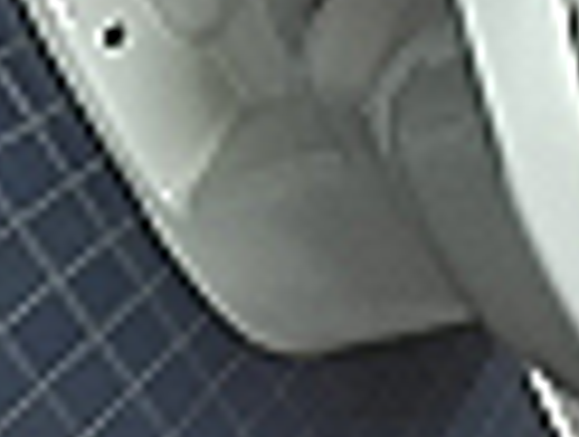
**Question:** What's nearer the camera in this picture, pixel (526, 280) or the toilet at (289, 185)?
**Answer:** Pixel (526, 280) is the nearer one.

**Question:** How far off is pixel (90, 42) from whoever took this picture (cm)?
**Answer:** About 69.3cm from the camera.

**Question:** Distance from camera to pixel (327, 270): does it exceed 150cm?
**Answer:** Nope.

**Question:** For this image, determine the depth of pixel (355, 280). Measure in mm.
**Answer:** Around 647mm.

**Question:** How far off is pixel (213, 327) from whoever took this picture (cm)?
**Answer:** Roughly 73.2cm from the viewpoint.

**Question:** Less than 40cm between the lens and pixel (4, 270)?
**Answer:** Nope.

